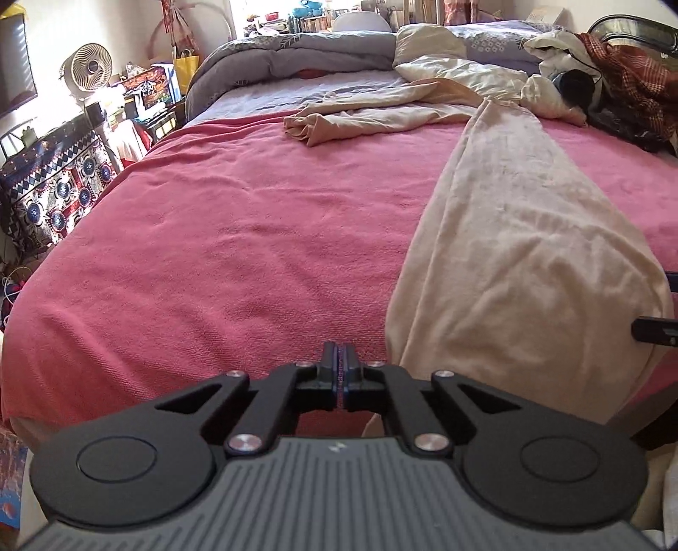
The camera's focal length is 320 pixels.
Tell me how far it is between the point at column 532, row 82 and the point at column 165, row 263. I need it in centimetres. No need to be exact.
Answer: 84
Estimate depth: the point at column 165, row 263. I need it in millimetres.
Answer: 231
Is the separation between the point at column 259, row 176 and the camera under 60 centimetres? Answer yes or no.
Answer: Yes
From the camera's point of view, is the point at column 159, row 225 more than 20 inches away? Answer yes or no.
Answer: No
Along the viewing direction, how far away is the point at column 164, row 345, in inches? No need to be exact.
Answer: 7
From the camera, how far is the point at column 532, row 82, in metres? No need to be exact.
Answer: 0.56
